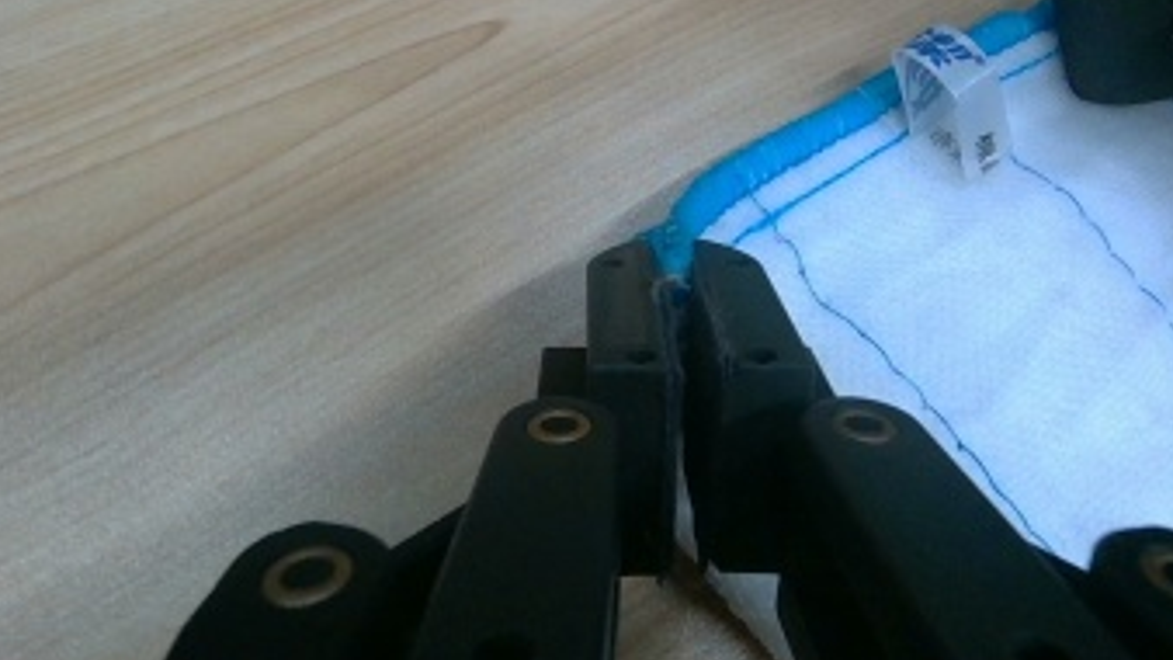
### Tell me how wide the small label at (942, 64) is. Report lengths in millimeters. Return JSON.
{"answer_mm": 14}

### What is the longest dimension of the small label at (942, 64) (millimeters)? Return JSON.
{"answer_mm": 22}

